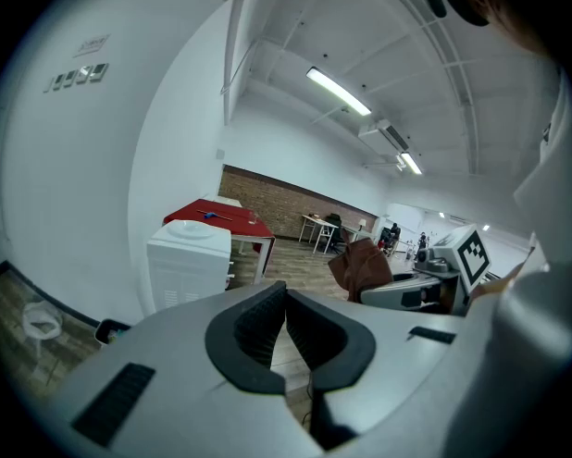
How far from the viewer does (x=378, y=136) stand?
81.47 inches

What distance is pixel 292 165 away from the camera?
2.903 metres

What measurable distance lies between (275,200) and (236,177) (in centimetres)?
98.7

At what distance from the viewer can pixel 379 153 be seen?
2634 mm

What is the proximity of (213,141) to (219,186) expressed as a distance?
1128mm

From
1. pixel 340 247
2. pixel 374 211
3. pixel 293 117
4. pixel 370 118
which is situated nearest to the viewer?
pixel 370 118

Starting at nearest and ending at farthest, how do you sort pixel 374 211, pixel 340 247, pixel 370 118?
pixel 370 118 → pixel 340 247 → pixel 374 211

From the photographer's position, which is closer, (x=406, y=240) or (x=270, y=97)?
(x=270, y=97)

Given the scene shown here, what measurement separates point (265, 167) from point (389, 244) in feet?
17.177

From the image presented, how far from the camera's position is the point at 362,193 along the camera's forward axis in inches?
151.34

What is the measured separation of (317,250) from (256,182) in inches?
82.58

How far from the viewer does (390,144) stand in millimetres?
2138

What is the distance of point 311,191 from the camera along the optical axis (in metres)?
3.346

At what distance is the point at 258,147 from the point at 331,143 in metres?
1.834

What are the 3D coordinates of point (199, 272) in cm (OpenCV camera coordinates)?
(-27.8, 14.3, 40.1)

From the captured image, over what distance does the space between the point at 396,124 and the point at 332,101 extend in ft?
4.655

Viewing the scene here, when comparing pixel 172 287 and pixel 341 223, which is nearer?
pixel 172 287

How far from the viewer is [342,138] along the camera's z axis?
10.143ft

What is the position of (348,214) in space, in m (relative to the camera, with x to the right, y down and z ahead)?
(1.876, -0.436, 3.977)

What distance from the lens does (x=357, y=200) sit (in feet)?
12.634

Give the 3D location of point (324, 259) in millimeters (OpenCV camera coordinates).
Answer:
(816, 654, 2893)

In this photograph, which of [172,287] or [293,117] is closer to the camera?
[172,287]

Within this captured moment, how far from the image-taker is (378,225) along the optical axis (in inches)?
176.87
